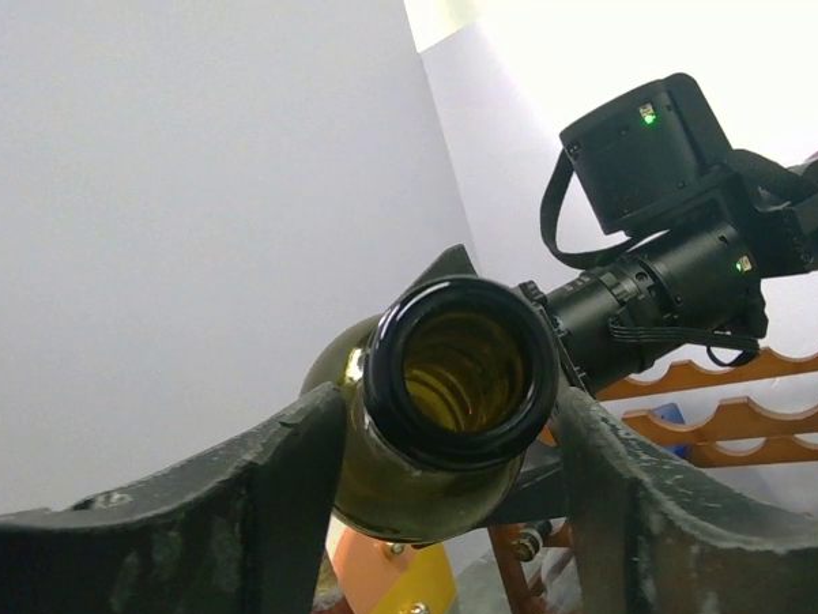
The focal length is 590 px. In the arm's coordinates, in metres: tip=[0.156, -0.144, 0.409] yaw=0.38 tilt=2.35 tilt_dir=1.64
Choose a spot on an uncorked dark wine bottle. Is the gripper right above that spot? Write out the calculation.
Uncorked dark wine bottle: pixel (441, 368)
Where the gripper would land: (450, 399)
Offset right in the picture ≈ -0.001 m
Offset up in the picture ≈ 0.010 m
Picture right, in the arm's axes = (cos(yaw), sin(yaw)) = (cos(0.38), sin(0.38)) = (0.929, 0.371)
Picture up, in the arm's axes = (-sin(yaw), cos(yaw)) = (-0.371, 0.929)
Move = offset right · picture right + offset up · picture up = -0.001 · (0.929, 0.371) + 0.010 · (-0.371, 0.929) = (-0.005, 0.009) m
Goal = tip + move = (0.156, -0.144) + (-0.005, 0.009) = (0.151, -0.135) m
Length of the move = √((-0.005)² + 0.009²) = 0.010 m
Lined up (within 0.02 m)? 0.010 < 0.02, so yes
